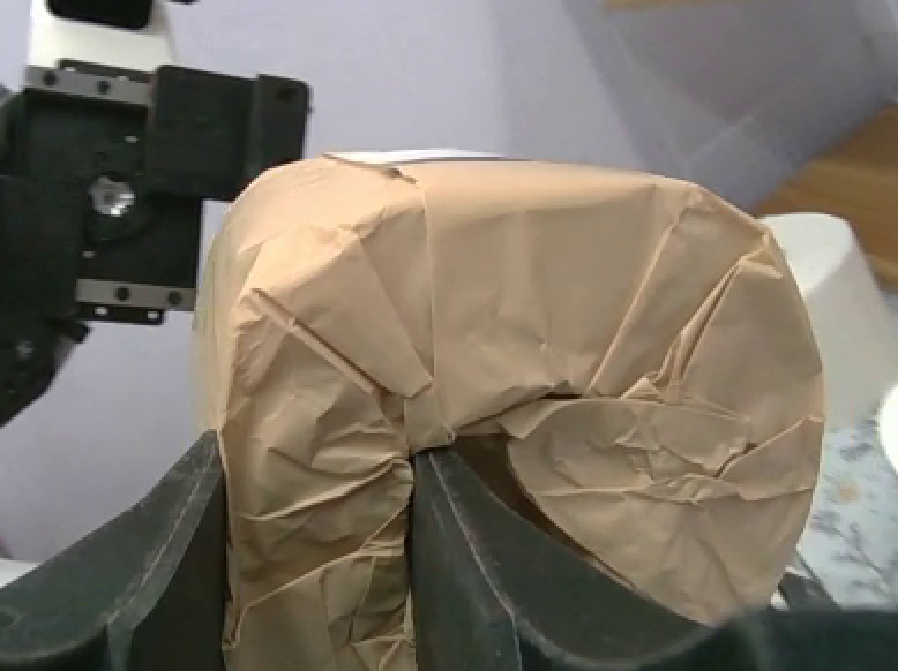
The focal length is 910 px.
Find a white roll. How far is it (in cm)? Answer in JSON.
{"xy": [852, 323], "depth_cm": 54.6}
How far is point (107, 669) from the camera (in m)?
0.059
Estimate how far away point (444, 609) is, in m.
0.094
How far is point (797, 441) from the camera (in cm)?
14.3
